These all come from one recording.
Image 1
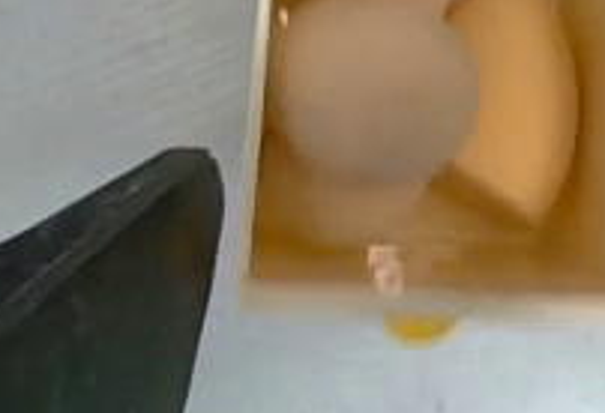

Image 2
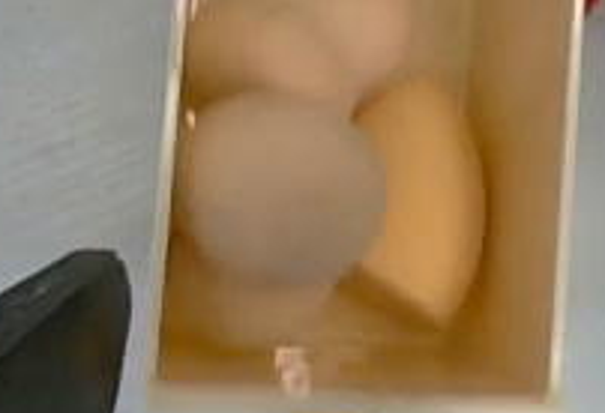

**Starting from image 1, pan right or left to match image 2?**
Right.

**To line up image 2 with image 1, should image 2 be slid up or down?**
Up.

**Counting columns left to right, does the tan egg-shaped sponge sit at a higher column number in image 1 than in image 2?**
Yes.

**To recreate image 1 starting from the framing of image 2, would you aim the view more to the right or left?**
Left.

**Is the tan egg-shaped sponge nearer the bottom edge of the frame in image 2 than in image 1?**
Yes.

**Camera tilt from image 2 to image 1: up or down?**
Down.

